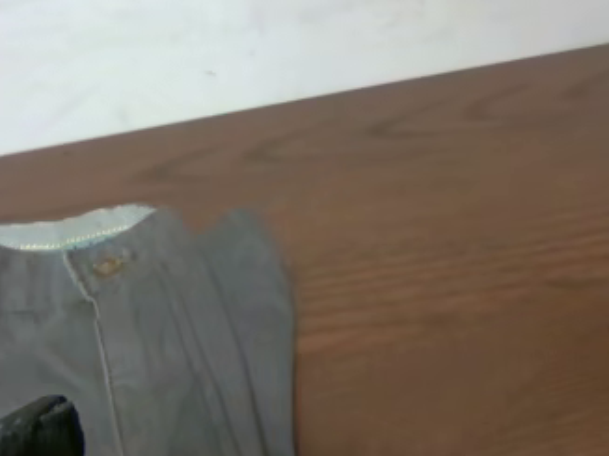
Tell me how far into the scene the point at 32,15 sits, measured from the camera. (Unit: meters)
0.544 meters.
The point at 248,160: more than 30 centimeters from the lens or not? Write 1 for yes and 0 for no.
1
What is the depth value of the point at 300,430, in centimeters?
29.7 centimeters.
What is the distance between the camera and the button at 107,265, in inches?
13.4 inches.
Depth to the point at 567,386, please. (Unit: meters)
0.293 meters.
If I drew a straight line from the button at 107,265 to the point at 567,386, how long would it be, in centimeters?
24.9 centimeters.
